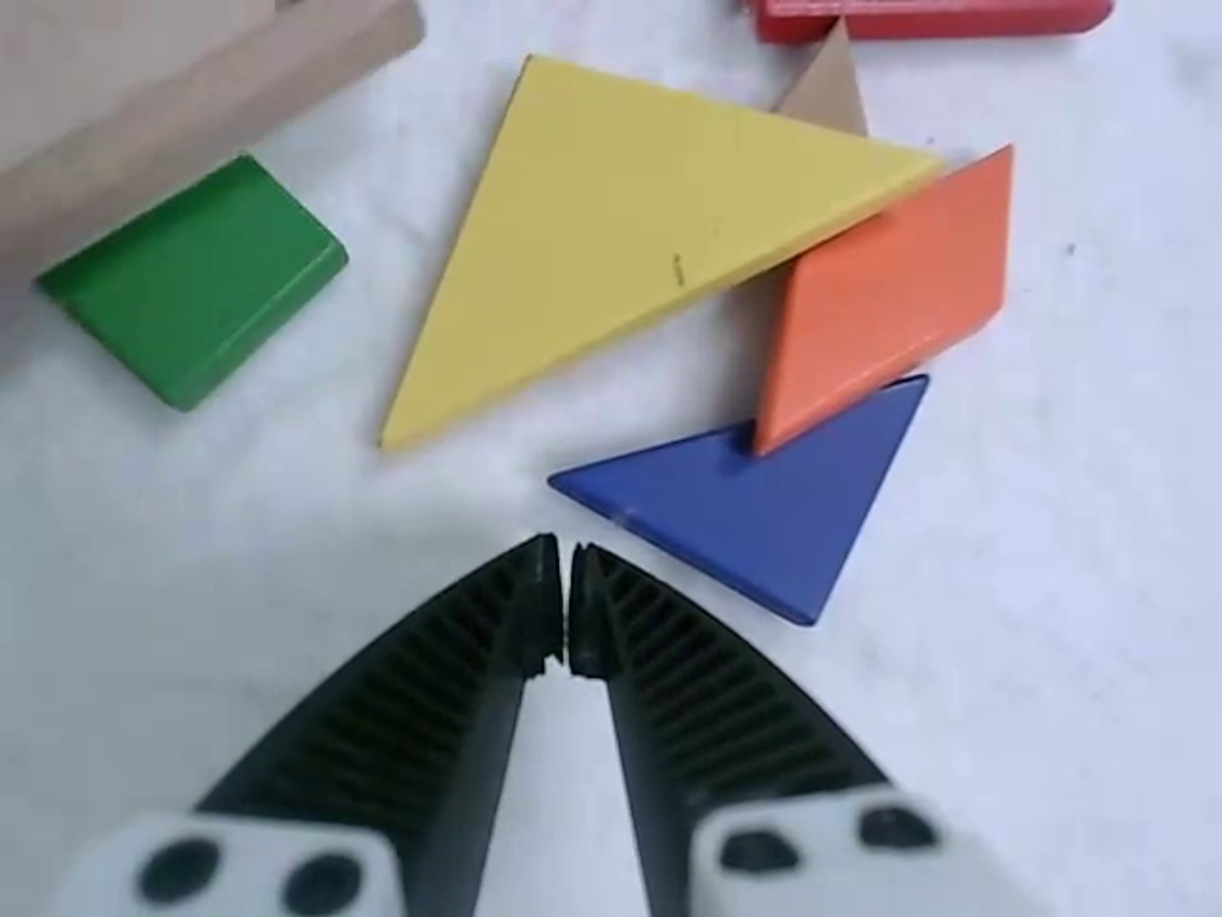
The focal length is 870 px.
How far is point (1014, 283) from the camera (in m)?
0.162
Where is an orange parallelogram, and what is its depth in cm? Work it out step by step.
Pixel: (888, 297)
Edges: (845, 234), (920, 363)
Apparent span = sqrt((920 - 845)^2 + (363 - 234)^2) = 149 px
True span ≈ 2.4 cm
Depth = focal length * true span / apparent span = 870 * 2.4 / 149 = 14.0 cm
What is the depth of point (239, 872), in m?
0.071
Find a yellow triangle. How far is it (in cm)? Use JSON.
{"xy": [611, 228], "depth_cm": 13.8}
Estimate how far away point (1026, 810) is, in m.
0.150
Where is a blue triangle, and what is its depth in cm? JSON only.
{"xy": [757, 499], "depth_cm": 14.0}
